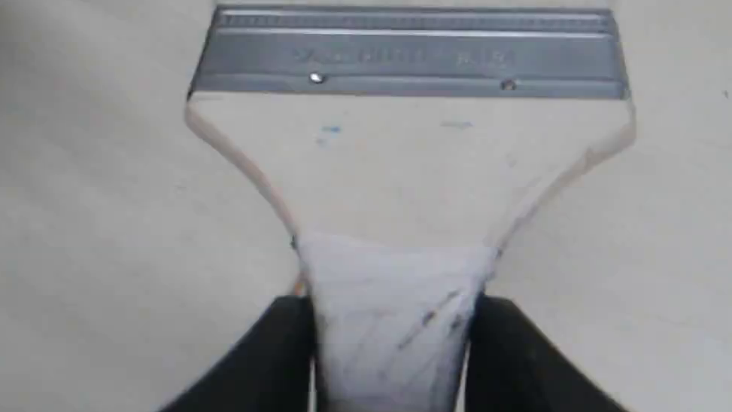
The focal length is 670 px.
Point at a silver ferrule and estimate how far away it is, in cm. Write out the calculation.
Pixel: (408, 51)
Opposite edges: (204, 48), (619, 54)
Apparent size = √((619 − 204)² + (54 − 48)²) = 415 px
Real size ≈ 7.9 cm
Distance = focal length × real size / apparent size = 670 × 7.9 / 415 = 12.8 cm
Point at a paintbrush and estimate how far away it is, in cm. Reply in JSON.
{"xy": [408, 156], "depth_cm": 11.9}
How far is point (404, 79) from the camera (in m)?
0.13
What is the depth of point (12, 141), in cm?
30.4
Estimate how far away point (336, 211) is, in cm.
11.5
